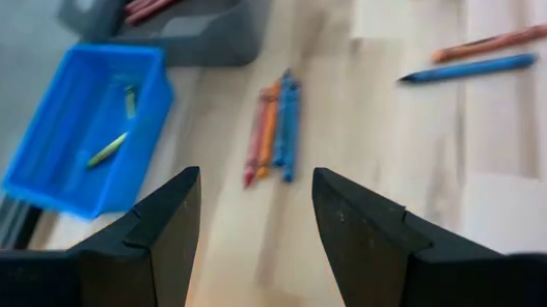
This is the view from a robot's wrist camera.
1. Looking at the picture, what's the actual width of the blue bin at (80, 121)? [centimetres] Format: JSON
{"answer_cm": 11.6}
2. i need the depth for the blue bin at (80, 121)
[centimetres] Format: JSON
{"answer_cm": 35.0}
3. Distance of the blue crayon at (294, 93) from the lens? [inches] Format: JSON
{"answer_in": 11.6}
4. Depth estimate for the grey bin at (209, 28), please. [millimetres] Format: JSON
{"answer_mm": 275}
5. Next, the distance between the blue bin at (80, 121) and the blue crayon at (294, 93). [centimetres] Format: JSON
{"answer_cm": 22.0}
